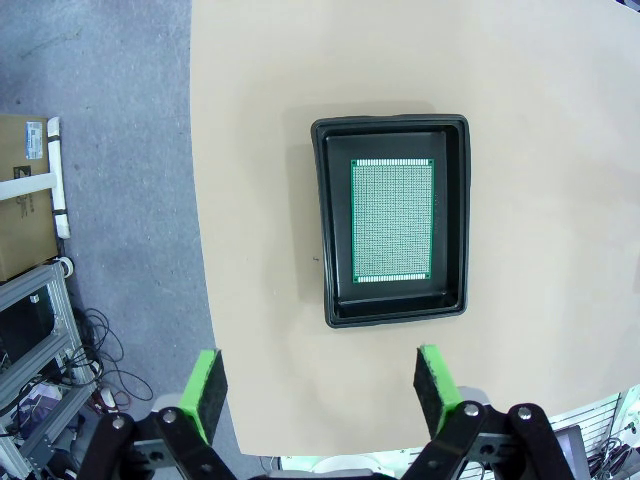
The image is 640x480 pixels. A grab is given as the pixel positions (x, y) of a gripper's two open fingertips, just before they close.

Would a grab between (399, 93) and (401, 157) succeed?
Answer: Yes

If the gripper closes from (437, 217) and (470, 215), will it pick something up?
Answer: Yes

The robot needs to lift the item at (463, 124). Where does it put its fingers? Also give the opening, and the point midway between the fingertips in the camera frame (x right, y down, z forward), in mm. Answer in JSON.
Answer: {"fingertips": [[294, 226], [353, 197]], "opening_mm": 61, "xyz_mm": [3, -29, 328]}

